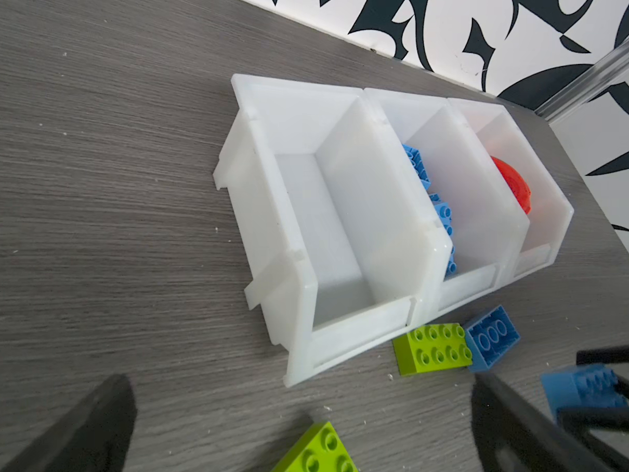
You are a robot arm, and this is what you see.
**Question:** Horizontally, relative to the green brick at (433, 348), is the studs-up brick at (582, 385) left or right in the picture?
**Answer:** right

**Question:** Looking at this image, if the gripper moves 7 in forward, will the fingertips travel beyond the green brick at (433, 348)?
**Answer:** yes

